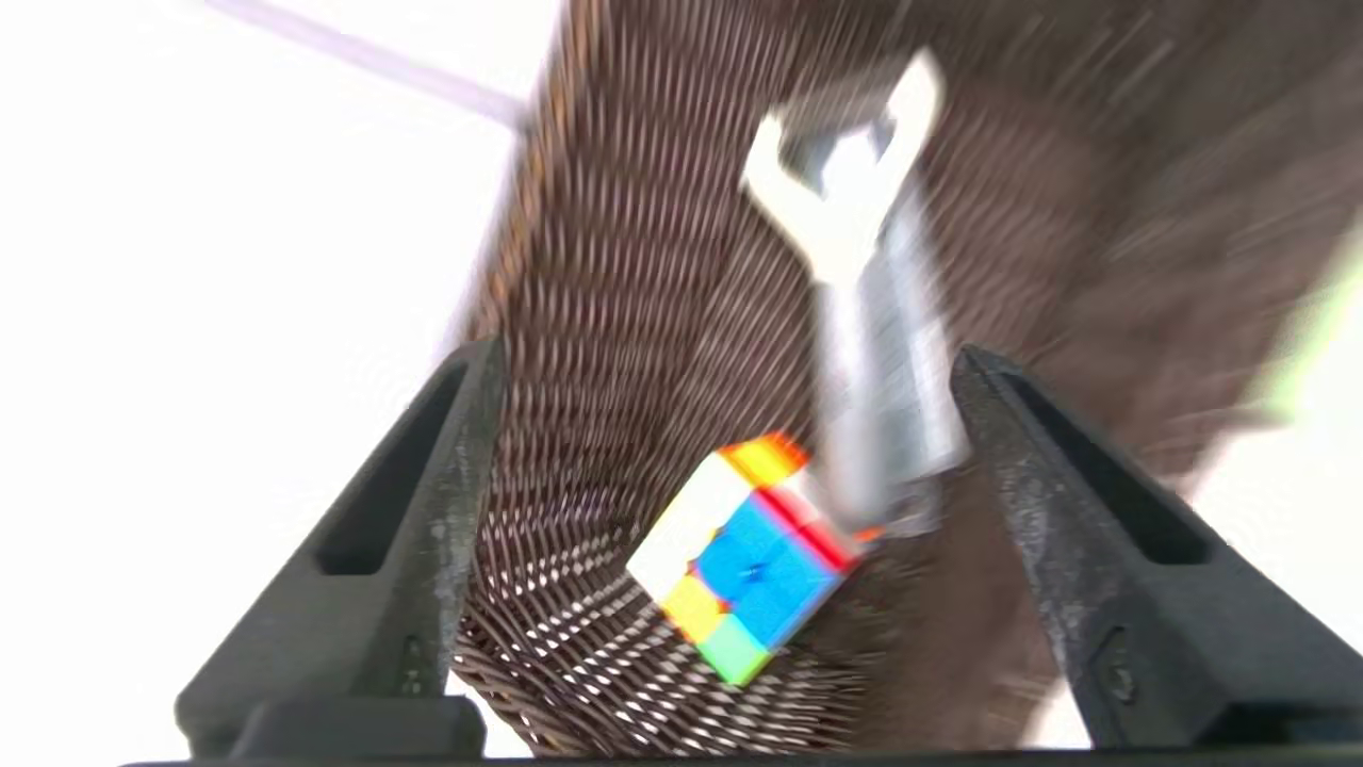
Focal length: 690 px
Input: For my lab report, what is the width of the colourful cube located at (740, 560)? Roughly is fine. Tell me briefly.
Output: 3 inches wide.
